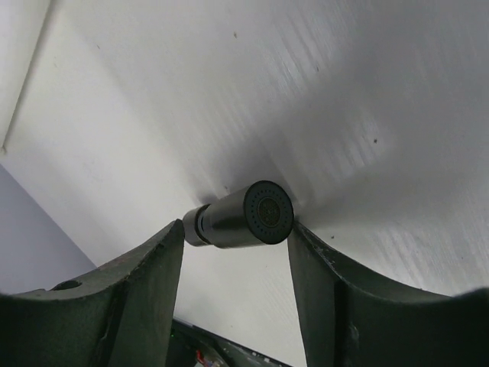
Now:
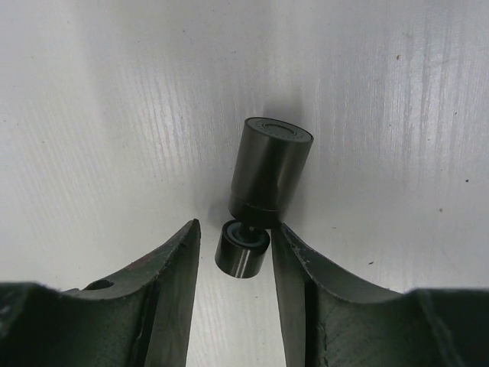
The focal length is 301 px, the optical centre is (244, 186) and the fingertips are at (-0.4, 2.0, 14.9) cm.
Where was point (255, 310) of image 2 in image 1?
[266, 277]
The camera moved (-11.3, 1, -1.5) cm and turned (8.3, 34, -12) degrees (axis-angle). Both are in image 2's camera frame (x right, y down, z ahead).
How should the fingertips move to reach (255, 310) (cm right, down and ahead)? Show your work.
Same point in image 1: (266, 277)
Lens distortion: small
Corrected for the turn = (266, 277) rotated by (-8.3, -34, 12) degrees = (35, 331)
Shift in x = 35 − 255 = -220 px
Pixels from centre = 35 − 244 = -209 px
Depth = (focal length × move right − pixels from centre × move ahead) ÷ shift = (301 × (-11.3) − (-209) × (-1.5)) ÷ (-220) = (-3401.3 − 313.5) ÷ (-220) = -3714.8 ÷ (-220) = 16.9 cm
Right of the camera = (x − centre x) × depth ÷ focal length = (255 − 244) × 16.9 ÷ 301 = 0.6 cm
Down from the camera = (y − centre y) × depth ÷ focal length = (310 − 186) × 16.9 ÷ 301 = 7.0 cm
Offset = (right, down, depth) − fingertips = (0.6, 7.0, 16.9) − (-0.4, 2.0, 14.9) = (1.0, 5.0, 2.0) cm
Would the fingertips close on that exact spot? no
